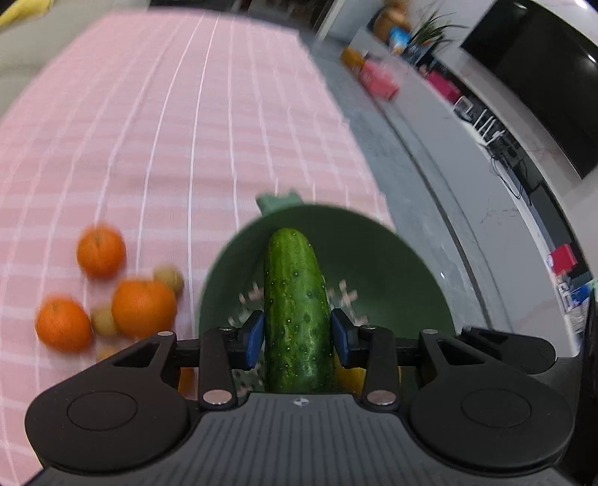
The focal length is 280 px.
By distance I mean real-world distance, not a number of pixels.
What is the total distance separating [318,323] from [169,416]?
93 mm

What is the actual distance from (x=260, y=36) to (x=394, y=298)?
0.714 metres

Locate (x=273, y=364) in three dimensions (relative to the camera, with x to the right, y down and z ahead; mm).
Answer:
(-13, 55, 125)

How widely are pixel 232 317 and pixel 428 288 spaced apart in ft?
0.531

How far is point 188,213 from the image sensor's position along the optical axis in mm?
248

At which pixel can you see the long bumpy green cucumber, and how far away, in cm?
[297,310], 13.5 cm

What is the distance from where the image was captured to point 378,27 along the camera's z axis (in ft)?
5.619

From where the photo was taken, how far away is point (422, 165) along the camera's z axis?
1380 millimetres

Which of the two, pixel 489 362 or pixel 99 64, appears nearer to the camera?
pixel 489 362

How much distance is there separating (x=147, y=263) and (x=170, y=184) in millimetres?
89

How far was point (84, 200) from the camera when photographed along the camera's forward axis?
0.673ft

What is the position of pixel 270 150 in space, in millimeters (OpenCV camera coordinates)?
(-38, -125, 338)

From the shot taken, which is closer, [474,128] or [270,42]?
[270,42]

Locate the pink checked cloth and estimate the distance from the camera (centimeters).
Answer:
(168, 142), 27.9 centimeters

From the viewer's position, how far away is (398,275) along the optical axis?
0.231 m

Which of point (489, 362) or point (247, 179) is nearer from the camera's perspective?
point (489, 362)

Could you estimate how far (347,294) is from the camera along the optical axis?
0.849 ft

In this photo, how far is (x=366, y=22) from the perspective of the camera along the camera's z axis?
1992 millimetres

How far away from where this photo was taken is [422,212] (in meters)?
1.138
